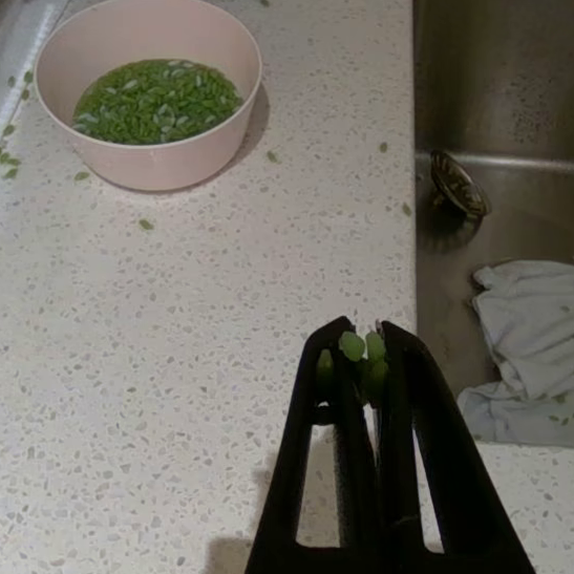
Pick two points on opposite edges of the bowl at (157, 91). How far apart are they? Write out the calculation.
True size ~ 12.5 cm
Opposite edges: (39, 58), (249, 118)
Size in the image = sqrt((249 - 39)**2 + (118 - 58)**2) = 218 px
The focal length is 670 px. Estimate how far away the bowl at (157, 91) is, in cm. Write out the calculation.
Distance = focal length * true size / size in the image = 670 * 12.5 / 218 = 38.4 cm
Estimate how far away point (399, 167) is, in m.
0.39
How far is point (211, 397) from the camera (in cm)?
33.5
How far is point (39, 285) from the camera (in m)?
0.36
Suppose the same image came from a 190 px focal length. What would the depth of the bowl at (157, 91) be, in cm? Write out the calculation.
Distance = focal length * true size / size in the image = 190 * 12.5 / 218 = 10.9 cm
